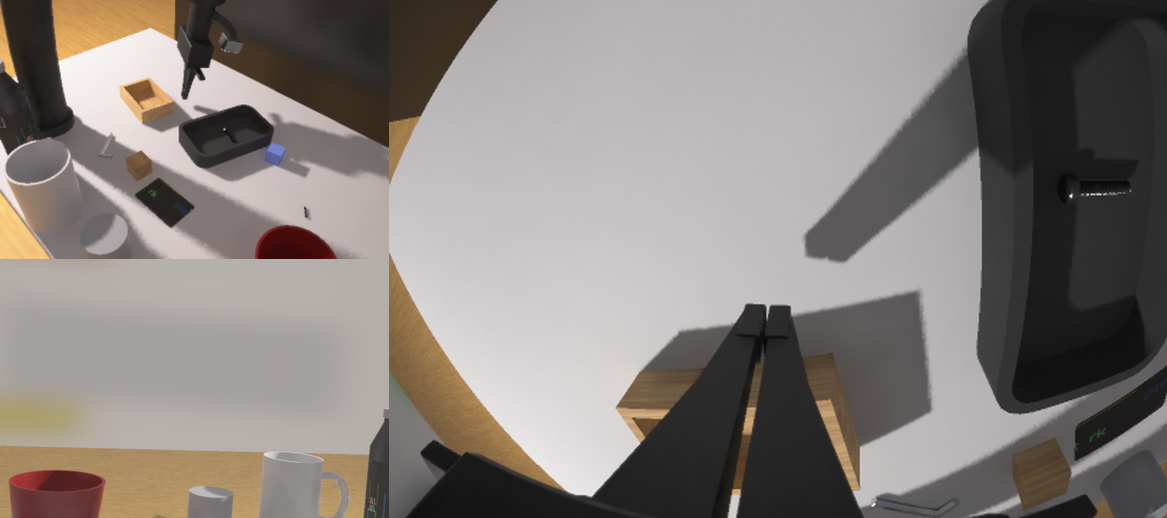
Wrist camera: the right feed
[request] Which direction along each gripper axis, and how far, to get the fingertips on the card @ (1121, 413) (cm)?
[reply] right by 23.5 centimetres, down by 10.1 centimetres, forward by 0.7 centimetres
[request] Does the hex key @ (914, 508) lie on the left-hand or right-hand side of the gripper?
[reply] right
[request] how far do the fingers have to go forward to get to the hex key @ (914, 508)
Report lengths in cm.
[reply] roughly 2.5 centimetres
